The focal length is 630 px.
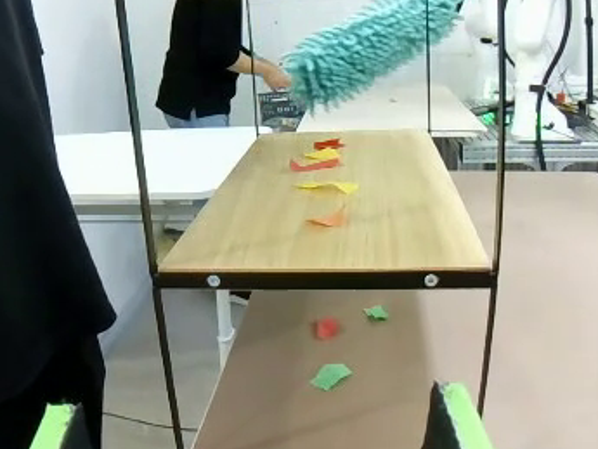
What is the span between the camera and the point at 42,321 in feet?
1.887

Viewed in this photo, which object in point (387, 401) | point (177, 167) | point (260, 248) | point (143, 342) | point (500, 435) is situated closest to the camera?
point (260, 248)

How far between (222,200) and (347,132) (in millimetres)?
258

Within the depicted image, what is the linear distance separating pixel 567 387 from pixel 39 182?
52.4 cm

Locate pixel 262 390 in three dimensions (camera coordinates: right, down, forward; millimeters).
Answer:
(-29, 141, 520)

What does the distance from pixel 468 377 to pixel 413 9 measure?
53.0 centimetres

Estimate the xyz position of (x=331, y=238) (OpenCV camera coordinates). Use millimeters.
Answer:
(22, 9, 407)

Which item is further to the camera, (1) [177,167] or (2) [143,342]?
(2) [143,342]

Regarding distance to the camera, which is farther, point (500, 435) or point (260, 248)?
point (500, 435)

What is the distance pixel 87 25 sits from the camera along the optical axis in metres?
2.326

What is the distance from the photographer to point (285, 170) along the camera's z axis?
0.567 metres

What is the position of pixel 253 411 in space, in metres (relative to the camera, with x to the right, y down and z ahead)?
(-0.034, 0.152, 0.494)

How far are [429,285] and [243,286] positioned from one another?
0.109 metres

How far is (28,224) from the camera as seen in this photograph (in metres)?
0.562

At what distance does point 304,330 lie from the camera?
2.028ft

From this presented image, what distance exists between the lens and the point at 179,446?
1.475 ft

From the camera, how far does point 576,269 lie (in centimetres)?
72.1

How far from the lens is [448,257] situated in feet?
1.204

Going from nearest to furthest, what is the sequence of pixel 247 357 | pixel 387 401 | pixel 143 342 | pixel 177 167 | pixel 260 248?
1. pixel 260 248
2. pixel 387 401
3. pixel 247 357
4. pixel 177 167
5. pixel 143 342

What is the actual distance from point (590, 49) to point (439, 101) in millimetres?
669

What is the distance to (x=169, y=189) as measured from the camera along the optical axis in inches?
44.08

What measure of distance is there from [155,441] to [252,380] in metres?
1.382
